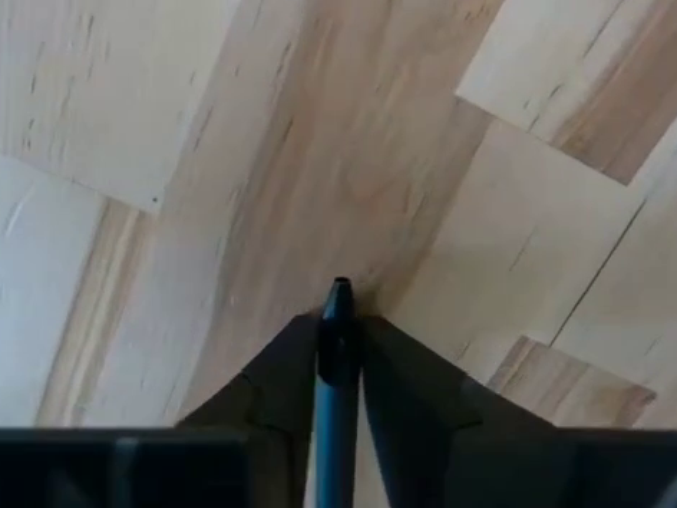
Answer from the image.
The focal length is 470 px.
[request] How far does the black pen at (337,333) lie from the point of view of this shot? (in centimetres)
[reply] 9.9 centimetres
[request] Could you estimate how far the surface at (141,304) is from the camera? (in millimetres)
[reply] 95 millimetres
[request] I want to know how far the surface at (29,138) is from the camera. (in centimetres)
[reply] 8.0 centimetres
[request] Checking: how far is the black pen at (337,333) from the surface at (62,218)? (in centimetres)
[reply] 6.0 centimetres
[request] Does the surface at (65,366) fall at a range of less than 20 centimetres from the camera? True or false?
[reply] True
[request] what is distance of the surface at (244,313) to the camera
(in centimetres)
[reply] 9.9 centimetres
